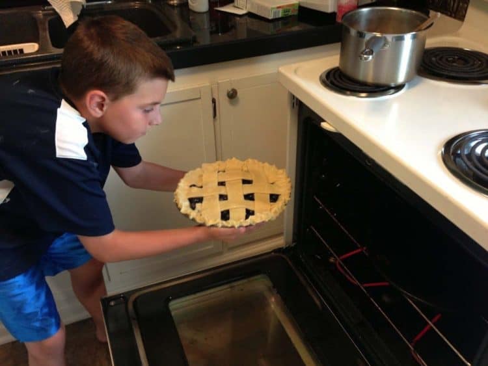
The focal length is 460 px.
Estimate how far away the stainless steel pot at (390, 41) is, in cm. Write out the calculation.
Edges: (340, 46), (425, 46)
True span: about 15.7 cm
Apparent span = 425 - 340 = 85 px
Depth = focal length * true span / apparent span = 460 * 15.7 / 85 = 85.0 cm
